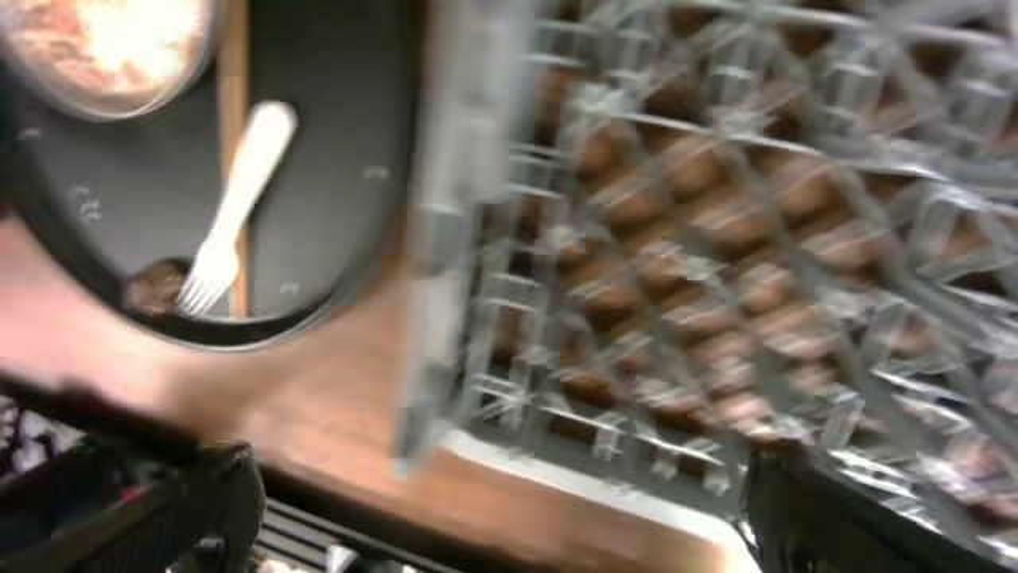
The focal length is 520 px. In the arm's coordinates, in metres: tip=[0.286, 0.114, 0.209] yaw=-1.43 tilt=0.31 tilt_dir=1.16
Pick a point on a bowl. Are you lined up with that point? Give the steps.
Bowl: pixel (112, 78)
Where the gripper would land: (605, 250)
Gap right in the picture: about -0.333 m
Gap up in the picture: about 0.100 m
Picture right, in the arm's axes = (cos(yaw), sin(yaw)) = (cos(-1.43), sin(-1.43)) = (0.140, -0.990)
Picture up, in the arm's axes = (-sin(yaw), cos(yaw)) = (0.990, 0.140)
Move = gap right * picture right + gap up * picture up = -0.333 * (0.140, -0.990) + 0.100 * (0.990, 0.140) = (0.052, 0.344) m
Goal = tip + move = (0.286, 0.114) + (0.052, 0.344) = (0.338, 0.458) m
Length of the move = sqrt(0.052^2 + 0.344^2) = 0.348 m
Lined up (within 0.02 m)? 0.348 >= 0.02, so no
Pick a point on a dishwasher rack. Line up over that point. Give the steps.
Dishwasher rack: pixel (716, 233)
Where the gripper would land: (605, 250)
Gap right in the picture: about 0.058 m
Gap up in the picture: about 0.013 m
Picture right, in the arm's axes = (cos(yaw), sin(yaw)) = (cos(-1.43), sin(-1.43)) = (0.140, -0.990)
Picture up, in the arm's axes = (-sin(yaw), cos(yaw)) = (0.990, 0.140)
Move = gap right * picture right + gap up * picture up = 0.058 * (0.140, -0.990) + 0.013 * (0.990, 0.140) = (0.021, -0.056) m
Goal = tip + move = (0.286, 0.114) + (0.021, -0.056) = (0.307, 0.058) m
Length of the move = sqrt(0.021^2 + (-0.056)^2) = 0.060 m
Lined up to begin with (within 0.02 m)? 0.060 >= 0.02, so no
